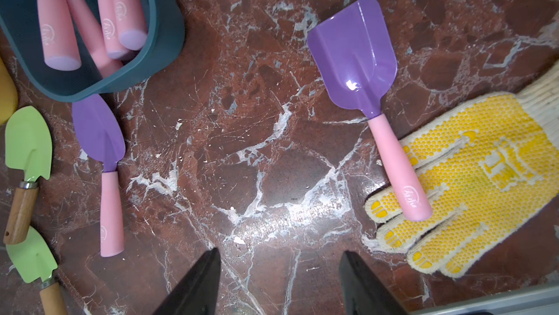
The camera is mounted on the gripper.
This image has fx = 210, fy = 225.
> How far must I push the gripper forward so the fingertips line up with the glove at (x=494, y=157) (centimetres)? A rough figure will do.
Along the tool axis, the glove at (x=494, y=157) sits beyond the tool tip by 11 cm.
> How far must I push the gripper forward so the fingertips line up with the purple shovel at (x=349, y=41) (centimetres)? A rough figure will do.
Along the tool axis, the purple shovel at (x=349, y=41) sits beyond the tool tip by 16 cm.
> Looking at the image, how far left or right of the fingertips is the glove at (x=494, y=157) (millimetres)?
I need to move sideways to line up with the glove at (x=494, y=157), and the move is 204 mm right.
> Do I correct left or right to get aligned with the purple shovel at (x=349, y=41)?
With respect to the fingers, the purple shovel at (x=349, y=41) is located on the right.
